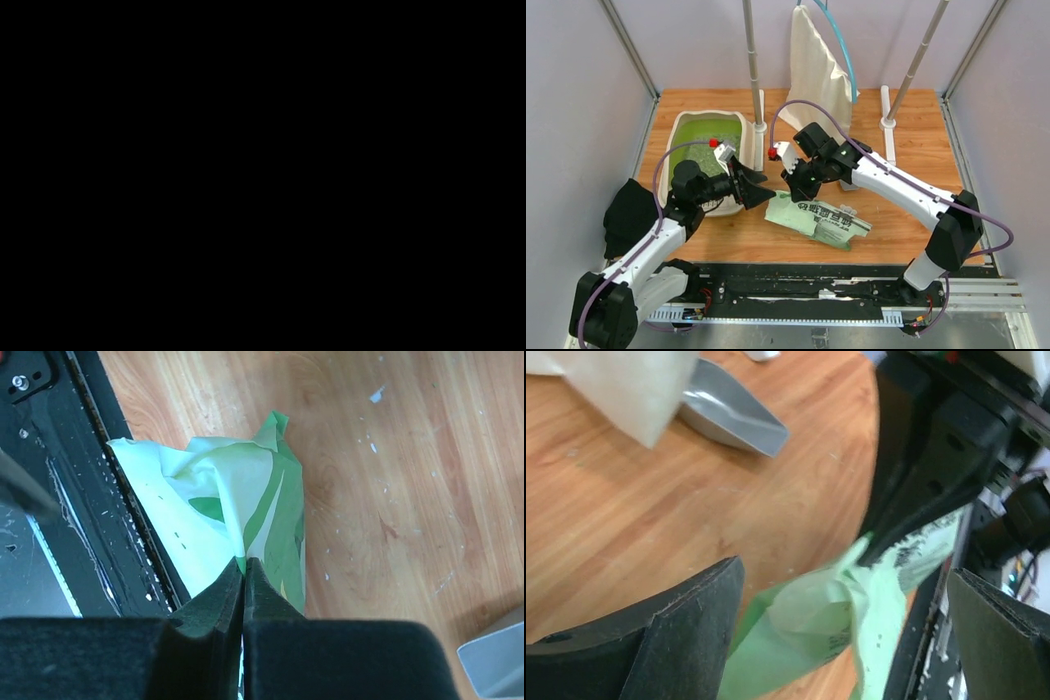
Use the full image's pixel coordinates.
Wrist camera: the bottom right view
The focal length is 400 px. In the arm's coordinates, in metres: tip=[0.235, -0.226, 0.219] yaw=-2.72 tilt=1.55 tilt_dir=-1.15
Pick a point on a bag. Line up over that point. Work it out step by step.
Bag: pixel (820, 630)
Going straight down, the gripper lands at: (780, 631)
Gap right in the picture ≈ 0.017 m
Gap up in the picture ≈ 0.000 m
Picture right, in the arm's axes = (cos(yaw), sin(yaw)) = (cos(-2.72), sin(-2.72)) = (-0.912, -0.409)
Picture up, in the arm's axes = (-sin(yaw), cos(yaw)) = (0.409, -0.912)
Move = gap right · picture right + gap up · picture up = 0.017 · (-0.912, -0.409) + 0.000 · (0.409, -0.912) = (-0.016, -0.007) m
Goal = tip + move = (0.235, -0.226) + (-0.016, -0.007) = (0.219, -0.233) m
Length of the move = √((-0.016)² + (-0.007)²) = 0.017 m
Already lined up (within 0.02 m)? 0.017 < 0.02, so yes
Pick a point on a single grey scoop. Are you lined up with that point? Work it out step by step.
Single grey scoop: pixel (734, 418)
Going straight down, the gripper lands at: (780, 631)
Gap right in the picture ≈ -0.046 m
Gap up in the picture ≈ 0.293 m
Picture right, in the arm's axes = (cos(yaw), sin(yaw)) = (cos(-2.72), sin(-2.72)) = (-0.912, -0.409)
Picture up, in the arm's axes = (-sin(yaw), cos(yaw)) = (0.409, -0.912)
Move = gap right · picture right + gap up · picture up = -0.046 · (-0.912, -0.409) + 0.293 · (0.409, -0.912) = (0.162, -0.248) m
Goal = tip + move = (0.235, -0.226) + (0.162, -0.248) = (0.397, -0.474) m
Length of the move = √(0.162² + (-0.248)²) = 0.296 m
Lined up (within 0.02 m)? 0.296 ≥ 0.02, so no
